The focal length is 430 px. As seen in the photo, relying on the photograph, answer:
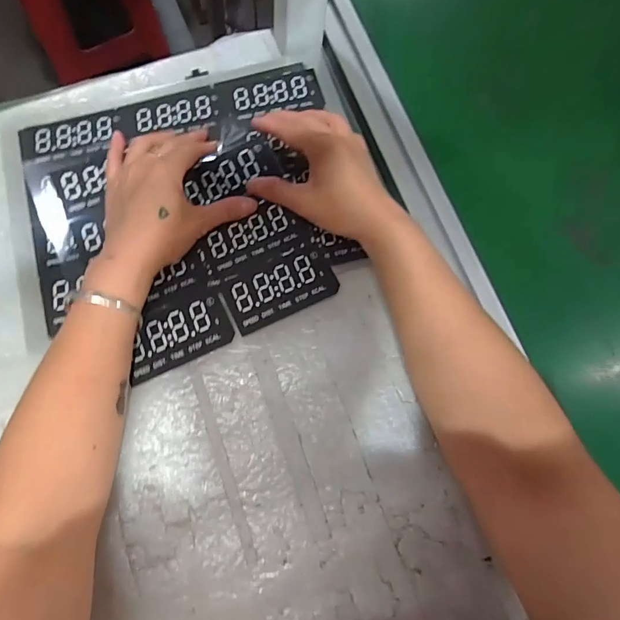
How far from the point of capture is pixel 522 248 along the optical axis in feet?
2.033

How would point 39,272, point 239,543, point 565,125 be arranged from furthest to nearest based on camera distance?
point 565,125, point 39,272, point 239,543

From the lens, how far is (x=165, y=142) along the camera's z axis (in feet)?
1.139

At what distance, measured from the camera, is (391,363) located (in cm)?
35.2

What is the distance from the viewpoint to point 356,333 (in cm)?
35.6

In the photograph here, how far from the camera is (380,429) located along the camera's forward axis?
33.5 cm

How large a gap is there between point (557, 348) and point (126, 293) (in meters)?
0.525

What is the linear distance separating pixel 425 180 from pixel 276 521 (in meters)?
0.322

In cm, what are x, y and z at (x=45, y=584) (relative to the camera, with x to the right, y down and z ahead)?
(-14.7, 15.2, 22.4)

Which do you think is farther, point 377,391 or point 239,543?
point 377,391

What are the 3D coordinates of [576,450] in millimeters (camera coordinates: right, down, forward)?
(158, 85, 277)

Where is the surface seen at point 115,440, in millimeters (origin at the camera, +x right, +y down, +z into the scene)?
(-137, 92, 288)

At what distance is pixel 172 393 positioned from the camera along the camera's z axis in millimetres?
329

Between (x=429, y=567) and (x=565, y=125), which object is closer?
(x=429, y=567)

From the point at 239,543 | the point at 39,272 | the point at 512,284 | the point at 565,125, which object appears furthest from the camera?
the point at 512,284

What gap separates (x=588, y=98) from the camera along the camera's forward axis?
21.42 inches

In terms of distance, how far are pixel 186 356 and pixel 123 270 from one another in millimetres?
85

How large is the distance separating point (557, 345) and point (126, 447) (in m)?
0.521

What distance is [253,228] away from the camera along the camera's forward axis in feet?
1.210

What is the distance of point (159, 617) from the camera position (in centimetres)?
28.6

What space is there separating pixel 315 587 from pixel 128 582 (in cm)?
13.0

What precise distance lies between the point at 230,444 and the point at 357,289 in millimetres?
163

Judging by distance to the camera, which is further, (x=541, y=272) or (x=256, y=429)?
(x=541, y=272)
